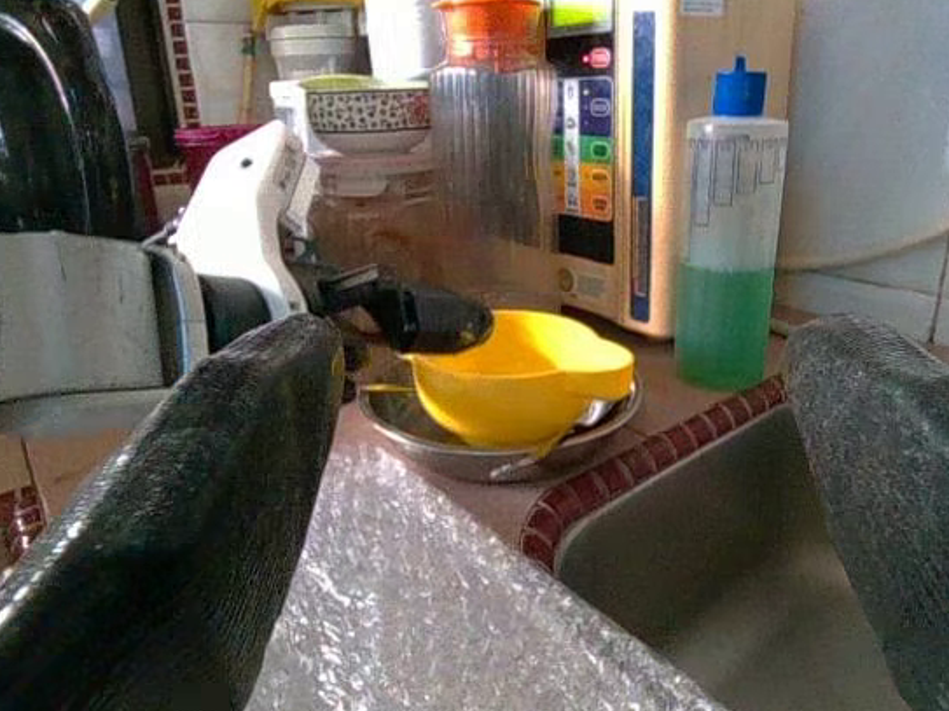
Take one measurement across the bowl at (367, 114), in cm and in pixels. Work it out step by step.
Actual size ~ 9.3 cm
Opposite edges: (308, 114), (429, 114)
Size in the image = 429 - 308 = 121 px
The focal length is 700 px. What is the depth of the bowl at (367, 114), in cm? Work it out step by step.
Depth = focal length * actual size / size in the image = 700 * 9.3 / 121 = 53.8 cm
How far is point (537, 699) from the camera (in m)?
0.22
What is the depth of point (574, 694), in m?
0.22
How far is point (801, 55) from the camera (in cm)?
55.8
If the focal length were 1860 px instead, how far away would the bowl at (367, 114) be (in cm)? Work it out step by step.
Depth = focal length * actual size / size in the image = 1860 * 9.3 / 121 = 143.0 cm
